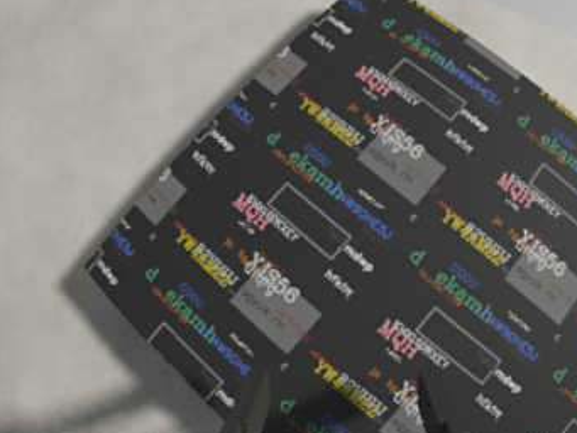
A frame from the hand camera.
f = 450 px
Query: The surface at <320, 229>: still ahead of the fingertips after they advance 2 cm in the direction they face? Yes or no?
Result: yes
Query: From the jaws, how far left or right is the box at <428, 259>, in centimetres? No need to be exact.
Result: 3 cm to the right
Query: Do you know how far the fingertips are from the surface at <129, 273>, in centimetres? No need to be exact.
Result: 9 cm
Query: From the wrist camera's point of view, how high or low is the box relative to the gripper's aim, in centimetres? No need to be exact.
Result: 3 cm up
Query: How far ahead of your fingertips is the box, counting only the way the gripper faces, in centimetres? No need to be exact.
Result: 3 cm
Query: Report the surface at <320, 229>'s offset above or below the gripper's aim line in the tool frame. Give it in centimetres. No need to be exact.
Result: 5 cm up
